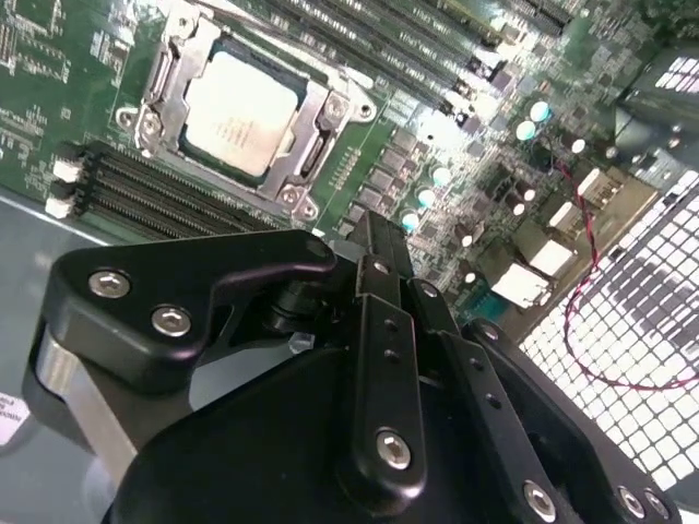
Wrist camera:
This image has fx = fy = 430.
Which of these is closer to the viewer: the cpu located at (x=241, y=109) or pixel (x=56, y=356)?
pixel (x=56, y=356)
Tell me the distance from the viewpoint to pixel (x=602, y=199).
roughly 7.8 inches
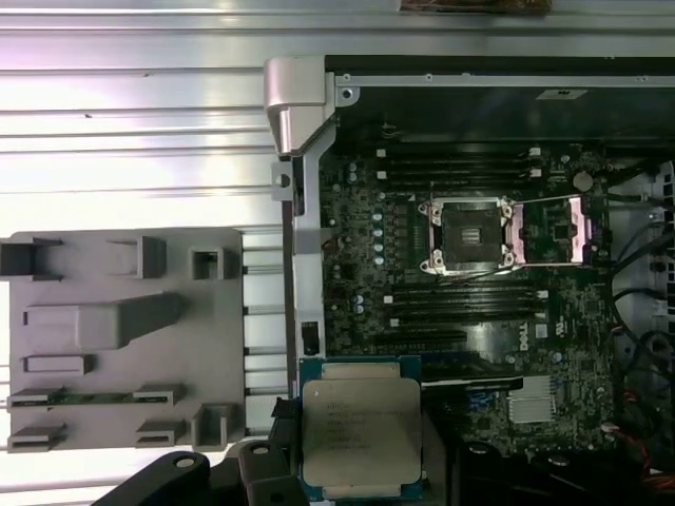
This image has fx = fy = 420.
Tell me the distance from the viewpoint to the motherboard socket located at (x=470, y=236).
roughly 15.8 inches
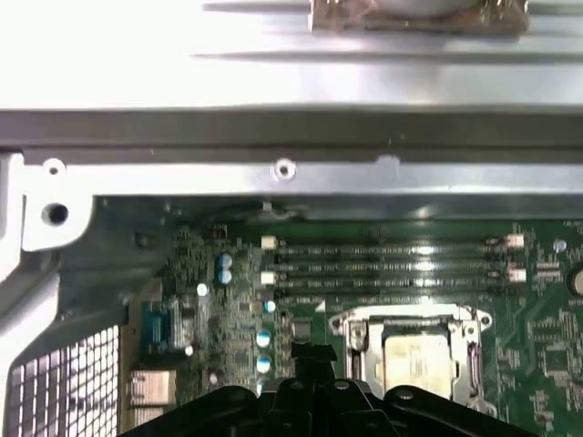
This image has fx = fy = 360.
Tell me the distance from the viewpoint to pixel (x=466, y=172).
roughly 3.2 inches
